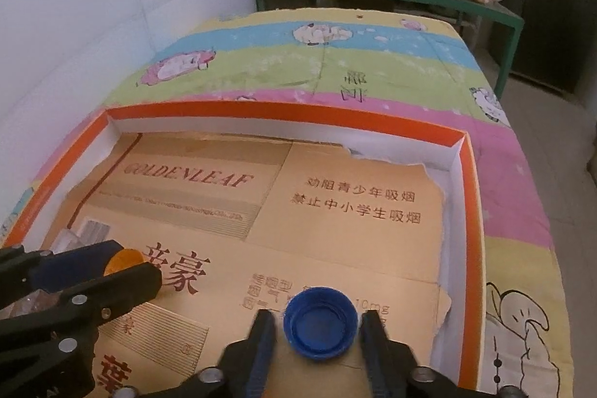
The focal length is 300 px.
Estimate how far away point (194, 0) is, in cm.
42.4
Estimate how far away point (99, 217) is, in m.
0.166
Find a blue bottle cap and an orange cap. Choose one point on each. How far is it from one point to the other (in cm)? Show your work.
Blue bottle cap: at (321, 329), depth: about 11.9 cm
Orange cap: at (124, 259), depth: about 13.4 cm
Difference across the image: about 10.8 cm
Depth difference = 13.4 - 11.9 = 1.5 cm
Straight-line distance = sqrt(difference across the image^2 + depth difference^2) = sqrt(10.8^2 + 1.5^2) = 10.9 cm
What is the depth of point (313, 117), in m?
0.178
